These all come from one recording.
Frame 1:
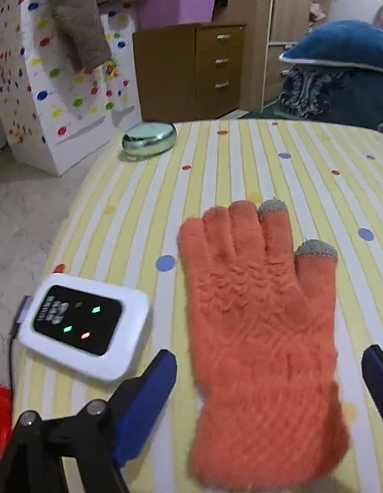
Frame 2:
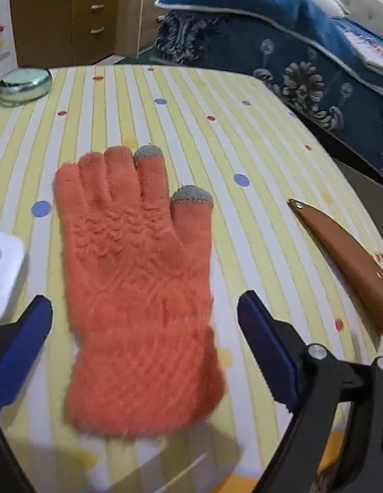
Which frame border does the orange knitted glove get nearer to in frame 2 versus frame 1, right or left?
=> left
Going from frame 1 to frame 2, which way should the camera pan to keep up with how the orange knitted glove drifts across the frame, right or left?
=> left
